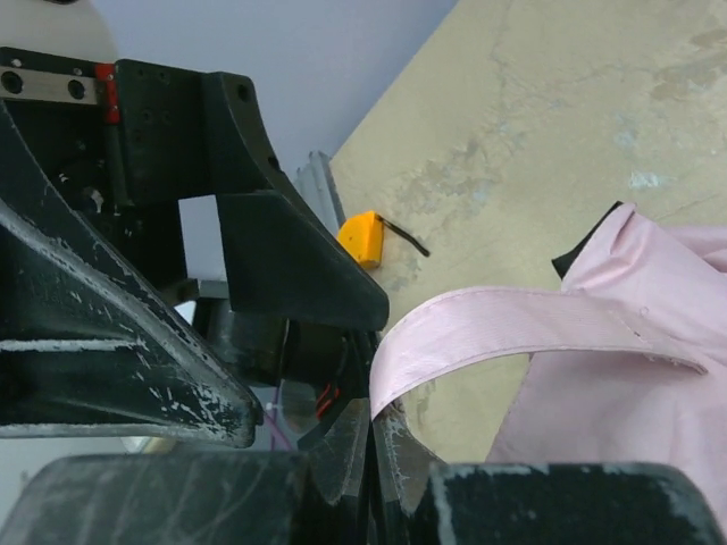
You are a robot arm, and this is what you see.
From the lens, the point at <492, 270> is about 38 cm away.
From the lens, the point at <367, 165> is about 57 cm away.
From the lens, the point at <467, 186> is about 43 cm away.
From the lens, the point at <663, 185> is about 30 cm away.
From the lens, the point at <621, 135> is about 33 cm away.
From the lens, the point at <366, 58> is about 57 cm away.
